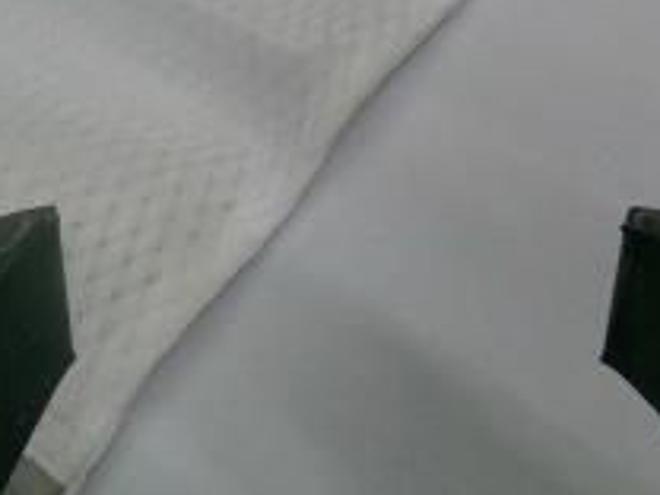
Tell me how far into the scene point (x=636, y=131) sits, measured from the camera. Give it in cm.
16.3 cm
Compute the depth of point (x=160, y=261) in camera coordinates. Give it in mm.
145 mm
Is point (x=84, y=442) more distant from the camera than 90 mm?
yes
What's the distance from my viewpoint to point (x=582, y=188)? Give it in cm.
15.6 cm
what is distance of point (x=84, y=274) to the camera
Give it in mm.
142 mm
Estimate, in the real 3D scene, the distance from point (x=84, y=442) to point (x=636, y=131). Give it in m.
0.138 m
